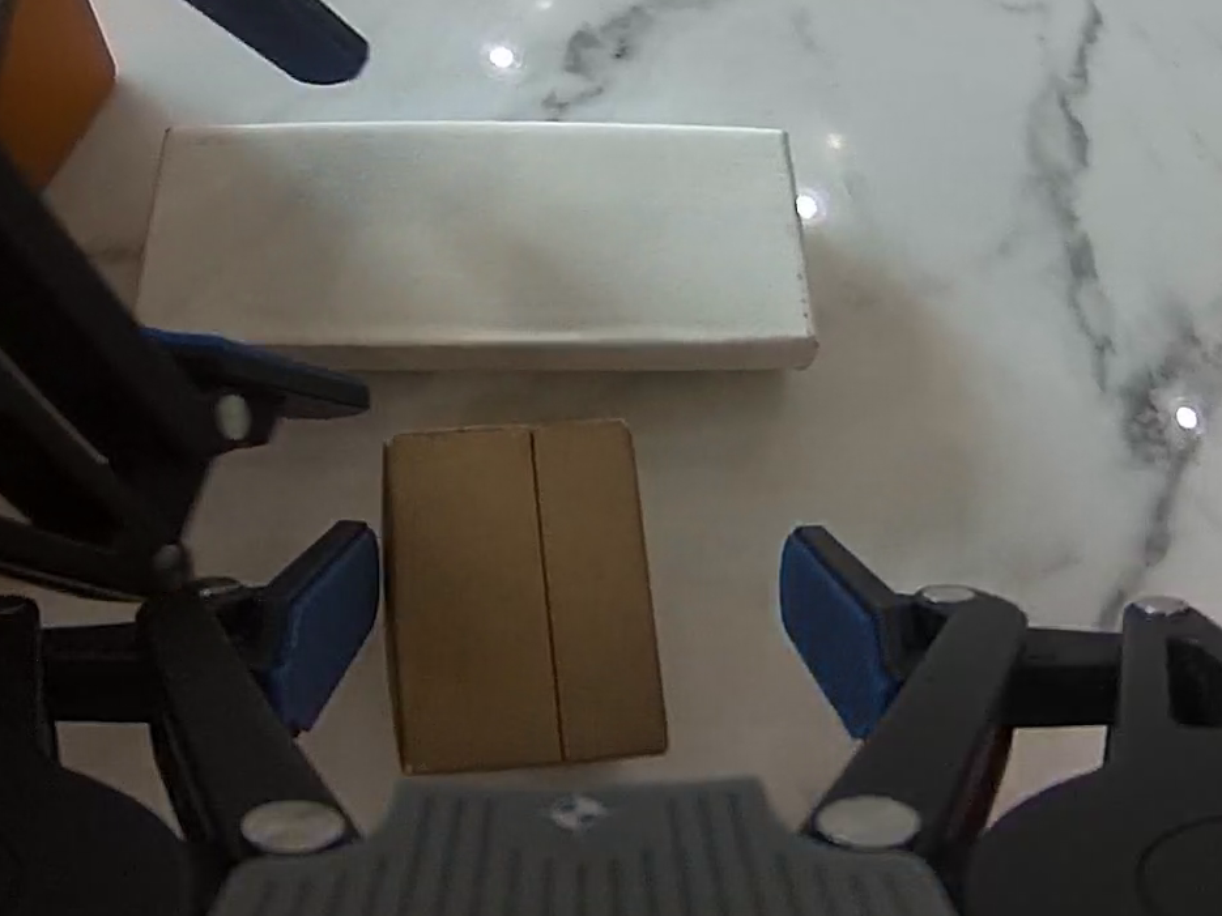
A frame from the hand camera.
If I pad the canvas so the white box at pixel (407,241) ends up centred, which side needs no padding, left or right?

Right

Would a gripper entering from the right border of the photo reach the white box at pixel (407,241) sooner than one entering from the left border?

No

